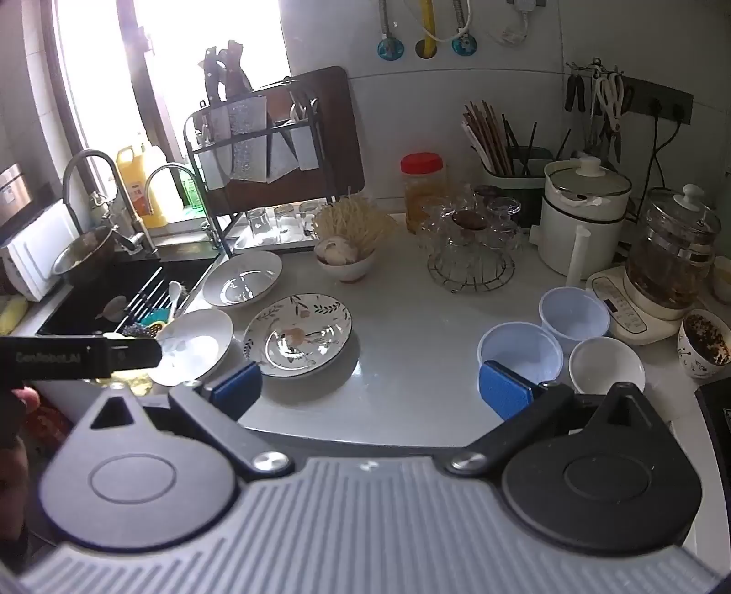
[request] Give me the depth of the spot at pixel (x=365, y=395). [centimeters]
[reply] 44.1 centimeters
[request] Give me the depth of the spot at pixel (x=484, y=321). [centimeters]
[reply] 51.3 centimeters
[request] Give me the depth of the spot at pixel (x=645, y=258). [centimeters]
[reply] 39.4 centimeters
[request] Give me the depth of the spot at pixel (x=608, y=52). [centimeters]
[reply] 47.5 centimeters
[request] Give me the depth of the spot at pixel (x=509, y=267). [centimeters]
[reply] 60.5 centimeters
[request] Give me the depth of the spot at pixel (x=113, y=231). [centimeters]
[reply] 81.9 centimeters
